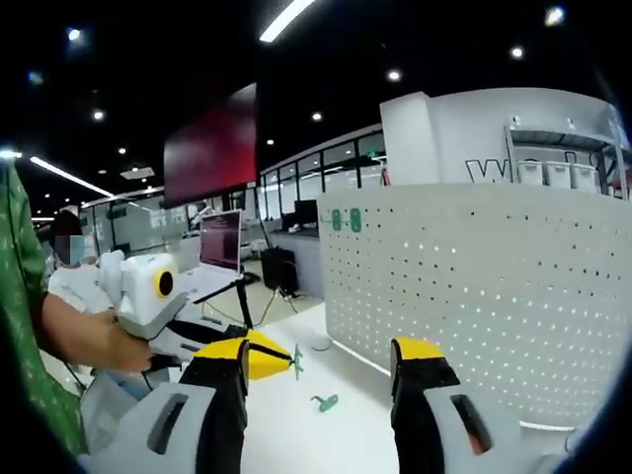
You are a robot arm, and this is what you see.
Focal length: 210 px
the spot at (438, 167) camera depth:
82.8 in
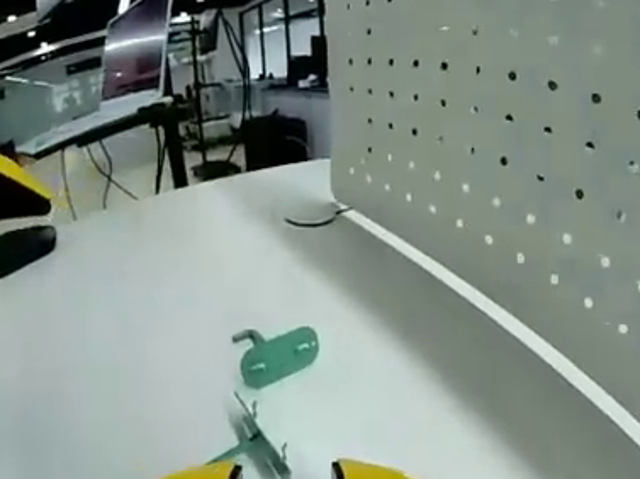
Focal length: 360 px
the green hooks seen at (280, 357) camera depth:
6.8 in
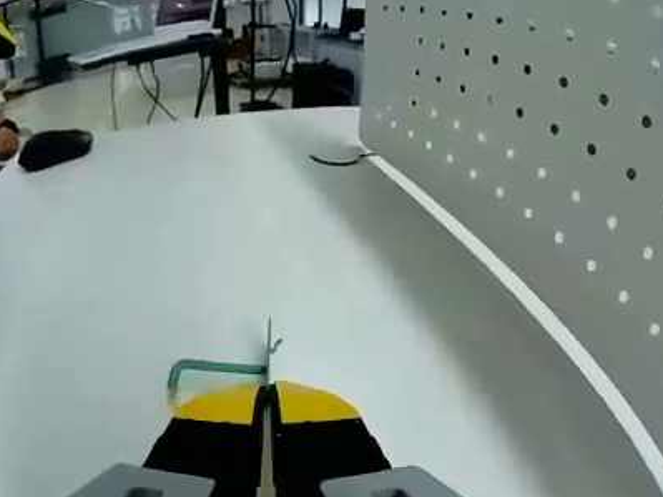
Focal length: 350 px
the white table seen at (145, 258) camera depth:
7.8 in
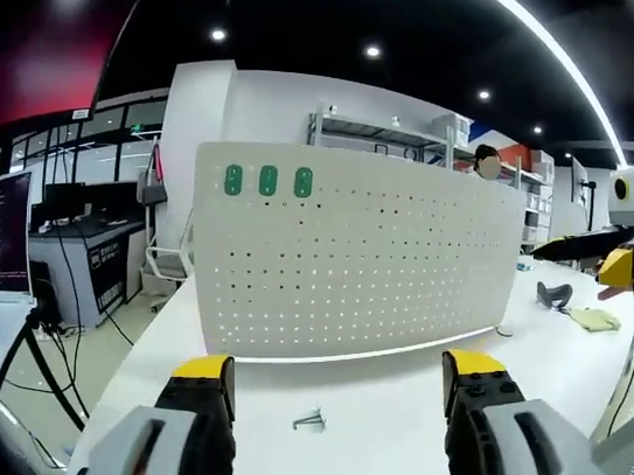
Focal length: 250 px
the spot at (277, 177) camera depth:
13.8 in
